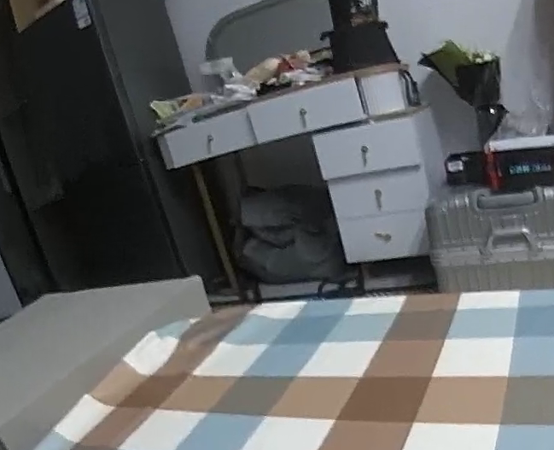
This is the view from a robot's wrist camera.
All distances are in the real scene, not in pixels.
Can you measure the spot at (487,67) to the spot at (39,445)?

It comes to 1.69m.

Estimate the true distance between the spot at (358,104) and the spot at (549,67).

0.79m

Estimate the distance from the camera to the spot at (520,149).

Roughly 1.25m.

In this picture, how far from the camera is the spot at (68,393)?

Roughly 0.51m.

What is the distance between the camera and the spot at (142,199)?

2.06m.

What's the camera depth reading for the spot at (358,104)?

The depth is 1.62m.

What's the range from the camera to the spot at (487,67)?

Maybe 1.63m.

